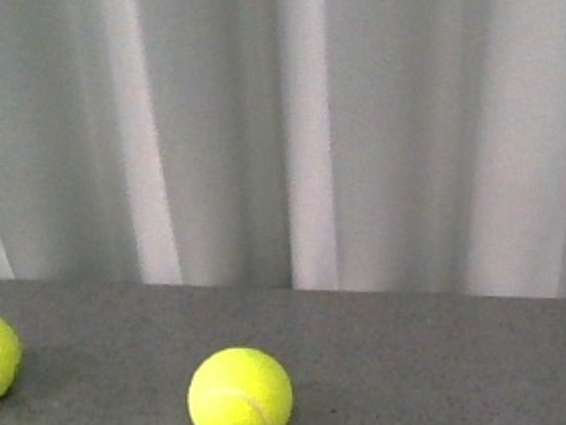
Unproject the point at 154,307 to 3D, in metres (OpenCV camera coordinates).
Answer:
(-0.111, 0.084, 0.715)

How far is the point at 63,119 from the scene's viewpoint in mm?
730

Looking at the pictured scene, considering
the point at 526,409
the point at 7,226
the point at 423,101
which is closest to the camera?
the point at 526,409

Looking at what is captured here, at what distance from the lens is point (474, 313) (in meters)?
0.683

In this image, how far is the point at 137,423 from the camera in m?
0.559

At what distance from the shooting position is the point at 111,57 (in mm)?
675

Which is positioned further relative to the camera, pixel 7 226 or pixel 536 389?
pixel 7 226

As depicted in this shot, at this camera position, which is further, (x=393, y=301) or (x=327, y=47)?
(x=393, y=301)

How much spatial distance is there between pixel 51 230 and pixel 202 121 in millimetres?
184

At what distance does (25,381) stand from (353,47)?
1.159ft

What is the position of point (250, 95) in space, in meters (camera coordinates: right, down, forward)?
(-0.025, -0.097, 0.700)

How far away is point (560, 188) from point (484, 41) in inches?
5.52

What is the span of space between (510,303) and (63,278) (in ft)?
1.375

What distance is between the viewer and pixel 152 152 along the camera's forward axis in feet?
2.282

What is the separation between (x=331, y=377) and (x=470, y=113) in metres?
0.251

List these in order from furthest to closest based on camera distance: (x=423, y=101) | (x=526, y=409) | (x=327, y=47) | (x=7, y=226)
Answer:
1. (x=7, y=226)
2. (x=423, y=101)
3. (x=327, y=47)
4. (x=526, y=409)

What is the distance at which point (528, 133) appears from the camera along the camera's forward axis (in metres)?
0.658

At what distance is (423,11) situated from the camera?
2.108ft

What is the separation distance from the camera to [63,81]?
717 mm

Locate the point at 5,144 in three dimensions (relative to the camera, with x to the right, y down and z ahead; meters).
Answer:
(-0.230, -0.055, 0.716)

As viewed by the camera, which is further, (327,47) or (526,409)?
(327,47)

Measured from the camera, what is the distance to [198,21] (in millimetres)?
663

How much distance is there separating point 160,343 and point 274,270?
0.493 feet
